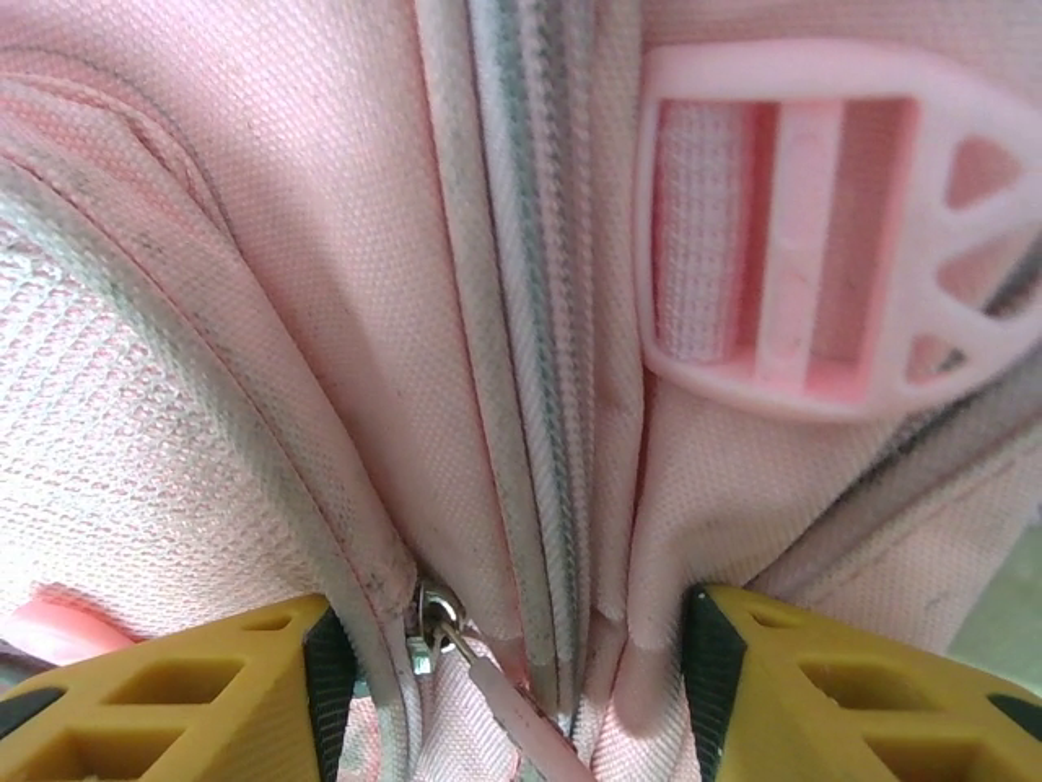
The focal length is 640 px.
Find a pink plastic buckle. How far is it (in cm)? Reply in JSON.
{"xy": [923, 342], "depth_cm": 6.6}
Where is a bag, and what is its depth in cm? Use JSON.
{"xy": [393, 297], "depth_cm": 7.0}
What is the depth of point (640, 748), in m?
0.092
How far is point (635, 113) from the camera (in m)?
0.061
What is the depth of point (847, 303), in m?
0.066
